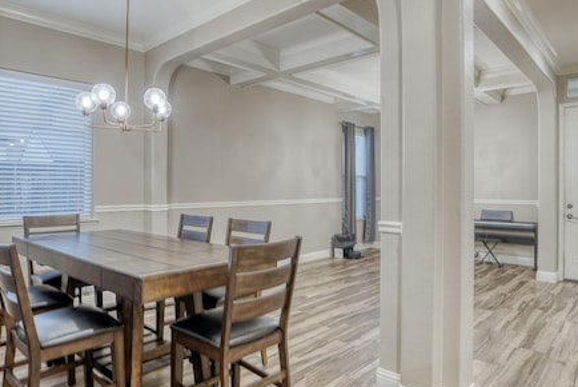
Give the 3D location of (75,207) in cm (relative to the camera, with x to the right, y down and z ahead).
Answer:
(-207, 13, 396)

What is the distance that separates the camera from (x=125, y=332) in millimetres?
2073

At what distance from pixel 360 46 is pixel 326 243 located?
356 centimetres

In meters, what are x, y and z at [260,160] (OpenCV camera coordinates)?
(-0.41, -0.46, 5.82)

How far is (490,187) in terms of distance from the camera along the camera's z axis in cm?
656

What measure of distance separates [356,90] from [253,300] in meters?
5.07

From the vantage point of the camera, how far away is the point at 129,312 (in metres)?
2.07

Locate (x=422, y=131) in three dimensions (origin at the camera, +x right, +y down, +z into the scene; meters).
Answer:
(0.68, -0.32, 2.15)

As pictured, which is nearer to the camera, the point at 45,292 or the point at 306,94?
the point at 45,292

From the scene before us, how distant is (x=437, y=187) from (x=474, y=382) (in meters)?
1.33

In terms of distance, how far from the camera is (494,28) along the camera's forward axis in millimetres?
3273

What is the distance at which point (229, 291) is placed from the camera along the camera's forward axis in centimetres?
171

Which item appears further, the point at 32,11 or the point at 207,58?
the point at 207,58

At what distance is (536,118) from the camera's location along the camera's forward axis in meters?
6.16

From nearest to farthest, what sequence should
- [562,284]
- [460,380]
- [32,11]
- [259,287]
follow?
[259,287]
[460,380]
[32,11]
[562,284]

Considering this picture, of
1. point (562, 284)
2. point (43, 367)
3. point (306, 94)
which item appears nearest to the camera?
point (43, 367)

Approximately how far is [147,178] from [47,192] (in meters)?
0.96

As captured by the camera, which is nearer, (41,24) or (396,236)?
(396,236)

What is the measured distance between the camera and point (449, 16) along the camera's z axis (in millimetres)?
2163

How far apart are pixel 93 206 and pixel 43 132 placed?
32.1 inches

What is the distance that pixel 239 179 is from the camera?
18.1 ft

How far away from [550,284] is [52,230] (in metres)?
5.53

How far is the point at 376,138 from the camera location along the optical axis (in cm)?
798
